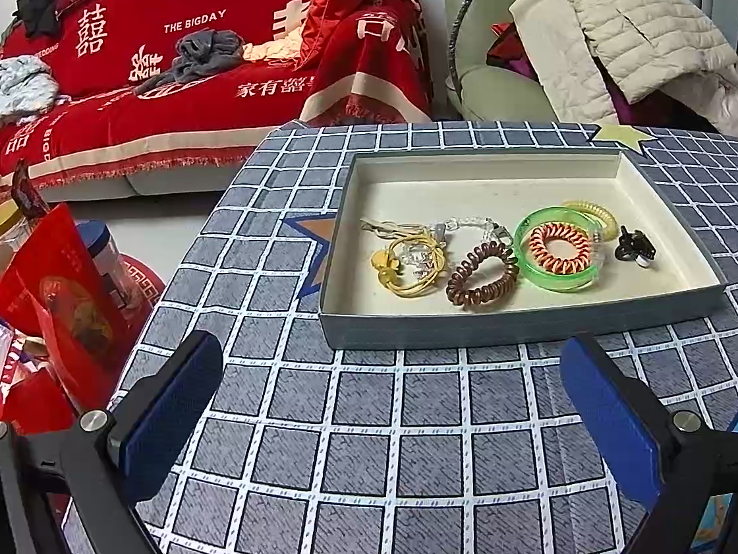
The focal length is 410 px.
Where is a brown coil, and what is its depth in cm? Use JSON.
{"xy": [493, 291], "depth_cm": 26.6}
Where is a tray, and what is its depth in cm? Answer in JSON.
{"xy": [427, 186], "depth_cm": 40.4}
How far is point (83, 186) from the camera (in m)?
1.22
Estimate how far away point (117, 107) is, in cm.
113.1
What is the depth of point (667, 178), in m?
0.40
